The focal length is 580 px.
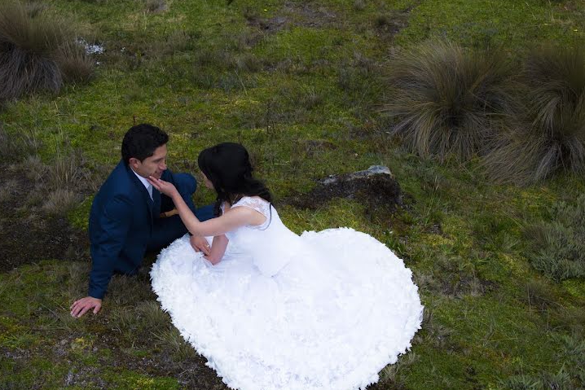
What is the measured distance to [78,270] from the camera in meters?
4.25

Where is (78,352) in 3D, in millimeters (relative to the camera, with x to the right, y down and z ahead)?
(-1372, 1009, 3625)

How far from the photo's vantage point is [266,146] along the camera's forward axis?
5.91 m

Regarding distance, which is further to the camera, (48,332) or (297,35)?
(297,35)

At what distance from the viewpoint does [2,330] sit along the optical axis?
3718 mm

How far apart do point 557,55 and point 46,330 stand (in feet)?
18.2

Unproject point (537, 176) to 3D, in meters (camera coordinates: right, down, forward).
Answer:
(2.33, -0.18, 5.62)

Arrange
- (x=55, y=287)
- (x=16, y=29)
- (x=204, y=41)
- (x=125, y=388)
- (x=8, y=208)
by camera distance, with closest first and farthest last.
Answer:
(x=125, y=388) < (x=55, y=287) < (x=8, y=208) < (x=16, y=29) < (x=204, y=41)

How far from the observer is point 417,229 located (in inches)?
198

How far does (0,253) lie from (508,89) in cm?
513

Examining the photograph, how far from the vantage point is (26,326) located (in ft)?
12.4

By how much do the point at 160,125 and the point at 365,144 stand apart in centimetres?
219

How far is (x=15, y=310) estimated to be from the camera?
3908 mm

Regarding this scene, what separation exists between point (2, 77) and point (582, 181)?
6.25 m

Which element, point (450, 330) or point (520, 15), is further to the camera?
point (520, 15)

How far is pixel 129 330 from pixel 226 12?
5898 mm

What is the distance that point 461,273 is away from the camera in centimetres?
460

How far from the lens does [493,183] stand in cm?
566

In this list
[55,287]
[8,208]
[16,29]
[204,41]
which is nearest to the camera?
[55,287]

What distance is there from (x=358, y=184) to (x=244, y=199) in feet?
6.37

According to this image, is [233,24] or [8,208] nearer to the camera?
[8,208]

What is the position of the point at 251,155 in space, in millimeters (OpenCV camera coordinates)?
(-409, -387, 5695)

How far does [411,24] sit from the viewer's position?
8.31m
